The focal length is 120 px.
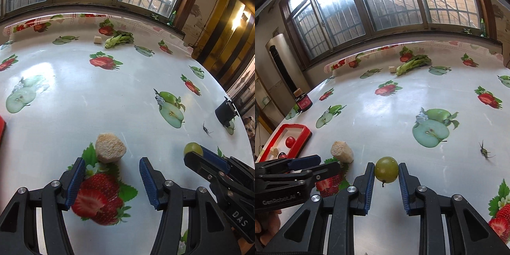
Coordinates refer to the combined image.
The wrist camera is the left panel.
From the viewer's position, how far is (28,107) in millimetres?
130

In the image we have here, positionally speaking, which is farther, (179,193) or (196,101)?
(196,101)

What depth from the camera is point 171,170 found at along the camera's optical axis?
6.02 inches

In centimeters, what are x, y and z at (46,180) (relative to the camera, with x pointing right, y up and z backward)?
(-8.4, -5.7, -9.8)

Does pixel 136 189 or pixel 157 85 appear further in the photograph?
pixel 157 85

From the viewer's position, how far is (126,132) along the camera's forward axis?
16.1 cm

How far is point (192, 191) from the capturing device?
0.245 feet

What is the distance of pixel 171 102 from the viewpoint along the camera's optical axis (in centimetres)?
23.2

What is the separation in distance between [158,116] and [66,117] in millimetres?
142

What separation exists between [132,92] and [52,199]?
0.193m

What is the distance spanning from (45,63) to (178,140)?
0.303 m

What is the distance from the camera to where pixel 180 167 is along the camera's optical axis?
0.161 m

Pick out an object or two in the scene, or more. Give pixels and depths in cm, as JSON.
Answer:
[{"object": "grape", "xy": [193, 149], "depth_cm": 12.0}]

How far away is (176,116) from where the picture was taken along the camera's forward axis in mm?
213

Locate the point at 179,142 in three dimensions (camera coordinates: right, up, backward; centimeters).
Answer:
(8.5, -2.5, -18.3)

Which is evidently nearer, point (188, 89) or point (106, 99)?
point (106, 99)

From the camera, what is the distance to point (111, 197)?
0.372 ft

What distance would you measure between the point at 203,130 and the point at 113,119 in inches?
7.78
